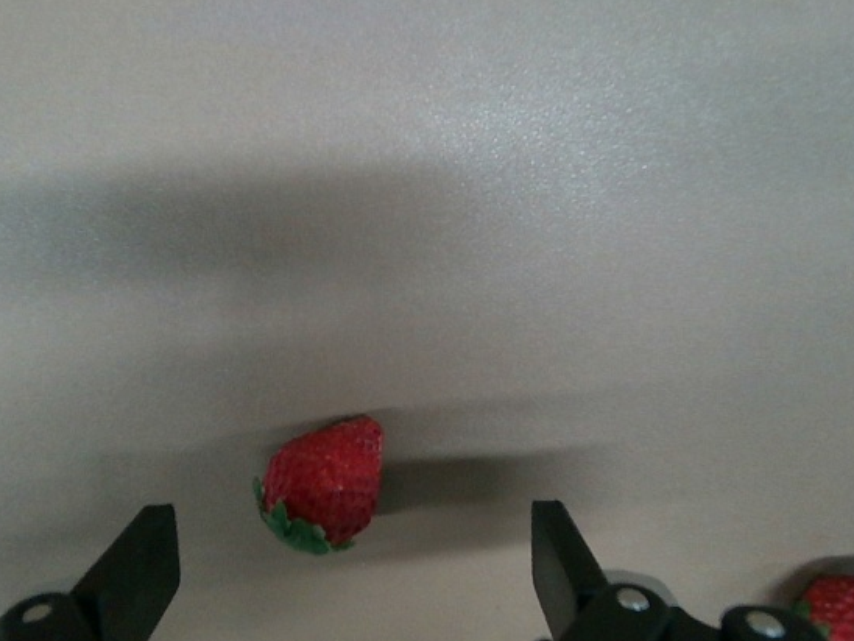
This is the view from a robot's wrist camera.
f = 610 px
| the strawberry at pixel (323, 482)_width (centimeters) | 3.4 |
